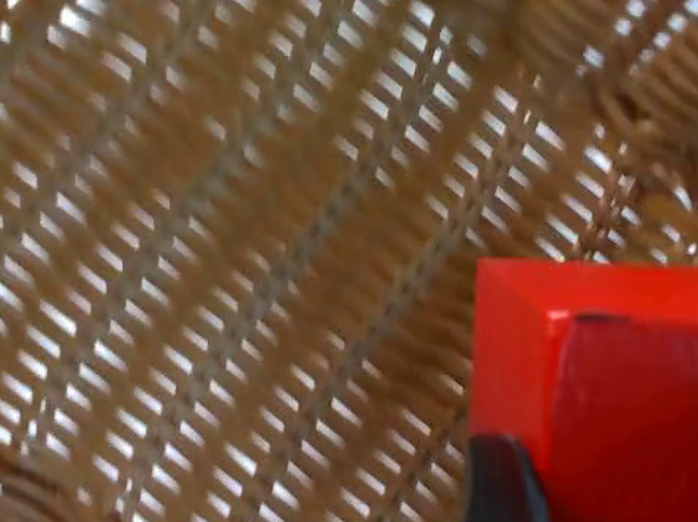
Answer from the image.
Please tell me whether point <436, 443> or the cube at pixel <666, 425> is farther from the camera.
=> point <436, 443>
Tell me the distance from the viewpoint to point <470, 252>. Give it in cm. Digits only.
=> 21.7
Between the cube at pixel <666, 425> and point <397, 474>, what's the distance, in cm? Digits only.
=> 12.0
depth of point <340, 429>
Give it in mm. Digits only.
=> 220
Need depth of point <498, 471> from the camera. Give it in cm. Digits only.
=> 10.5
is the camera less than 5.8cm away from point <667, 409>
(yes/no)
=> No
